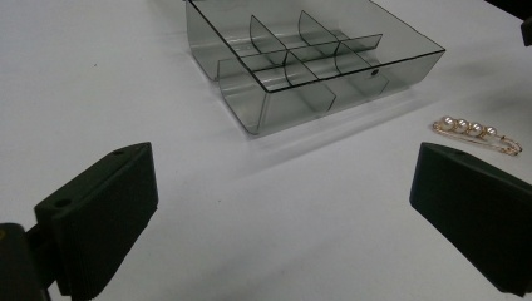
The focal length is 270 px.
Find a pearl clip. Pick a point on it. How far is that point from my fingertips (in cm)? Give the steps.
Where the fingertips would meet: at (290, 155), depth: about 11.2 cm
Pearl clip: at (457, 128), depth: about 22.9 cm
Forward = object depth - fingertip depth = 22.9 - 11.2 = 11.7 cm
Right of the fingertips: about 15.2 cm
Down from the fingertips: about -2.1 cm
Distance = sqrt(forward^2 + right^2 + down^2) = sqrt(11.7^2 + 15.2^2 + (-2.1)^2) = 19.3 cm
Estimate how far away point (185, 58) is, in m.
0.230
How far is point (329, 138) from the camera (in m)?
0.202
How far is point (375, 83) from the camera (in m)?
0.213
